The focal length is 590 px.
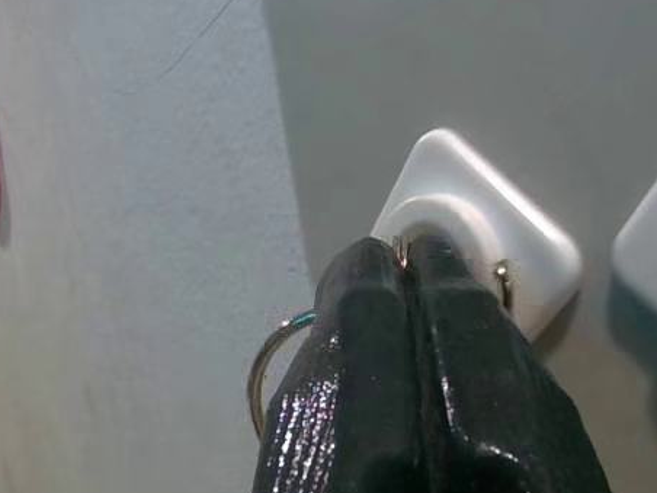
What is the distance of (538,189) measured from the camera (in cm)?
9.7

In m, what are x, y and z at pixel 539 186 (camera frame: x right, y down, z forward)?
(0.035, -0.010, 0.096)

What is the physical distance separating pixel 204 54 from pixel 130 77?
60 mm

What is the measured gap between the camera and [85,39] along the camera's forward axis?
0.261 m

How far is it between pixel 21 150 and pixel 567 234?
0.369 m

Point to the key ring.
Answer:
[269, 351]

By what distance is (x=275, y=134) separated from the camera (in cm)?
15.5

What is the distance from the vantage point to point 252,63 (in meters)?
0.159

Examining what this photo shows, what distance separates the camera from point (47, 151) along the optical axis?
0.327 metres

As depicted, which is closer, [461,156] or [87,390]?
[461,156]

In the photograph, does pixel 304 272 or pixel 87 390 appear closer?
pixel 304 272

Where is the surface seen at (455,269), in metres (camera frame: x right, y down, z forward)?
(0.020, 0.004, 0.094)

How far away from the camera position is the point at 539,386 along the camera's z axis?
6.7 cm

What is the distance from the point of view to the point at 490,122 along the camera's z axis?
0.336ft

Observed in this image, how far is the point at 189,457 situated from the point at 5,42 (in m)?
0.297

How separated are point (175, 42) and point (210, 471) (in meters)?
0.149

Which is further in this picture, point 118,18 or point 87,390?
point 87,390

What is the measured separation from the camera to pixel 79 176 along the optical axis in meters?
0.286
